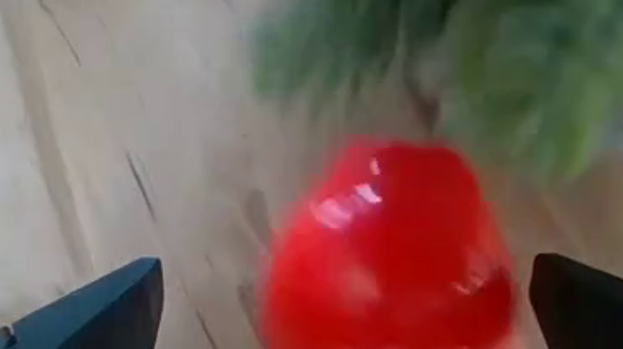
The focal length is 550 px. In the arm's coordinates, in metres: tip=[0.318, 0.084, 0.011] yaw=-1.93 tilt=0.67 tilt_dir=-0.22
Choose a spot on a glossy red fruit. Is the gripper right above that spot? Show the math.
Glossy red fruit: at (388, 265)
Where the gripper would land: (359, 274)
Offset right in the image: about 0.005 m
Offset up in the image: about 0.000 m
Image right, in the arm's axes = (cos(yaw), sin(yaw)) = (cos(-1.93), sin(-1.93)) = (-0.352, -0.936)
Image up, in the arm's axes = (-sin(yaw), cos(yaw)) = (0.936, -0.352)
Move = offset right * image right + offset up * image up = 0.005 * (-0.352, -0.936) + 0.000 * (0.936, -0.352) = (-0.002, -0.005) m
New position = tip + move = (0.318, 0.084) + (-0.002, -0.005) = (0.316, 0.079) m
Length of the move = sqrt((-0.002)^2 + (-0.005)^2) = 0.005 m
Lined up (within 0.02 m)? 0.005 < 0.02, so yes
